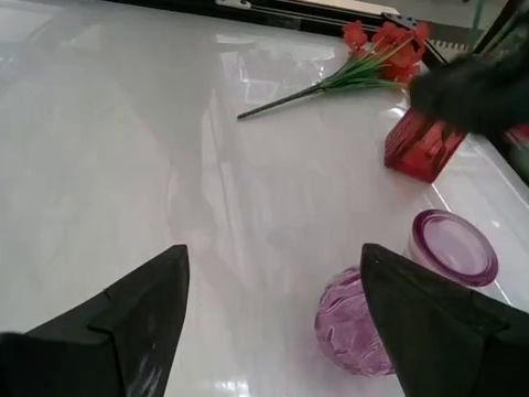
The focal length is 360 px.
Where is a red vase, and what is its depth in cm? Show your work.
Position in the image: (422, 141)
Edge pixels: (389, 134), (448, 158)
Apparent size = √((448 - 389)² + (158 - 134)²) = 64 px
True size ≈ 6.2 cm
Distance from the camera = focal length × true size / apparent size = 360 × 6.2 / 64 = 34.9 cm
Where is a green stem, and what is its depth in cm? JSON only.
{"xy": [315, 88], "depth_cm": 41.1}
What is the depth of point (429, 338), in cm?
7.3
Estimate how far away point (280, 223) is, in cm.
28.4
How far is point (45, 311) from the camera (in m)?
0.204
